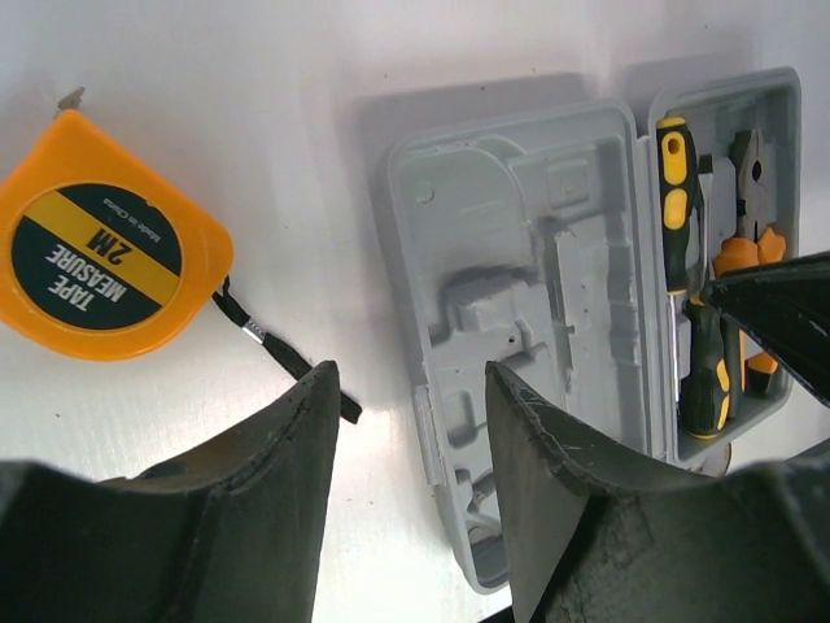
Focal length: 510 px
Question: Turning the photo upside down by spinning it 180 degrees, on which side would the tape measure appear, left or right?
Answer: right

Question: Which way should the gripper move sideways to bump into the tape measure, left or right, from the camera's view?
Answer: left

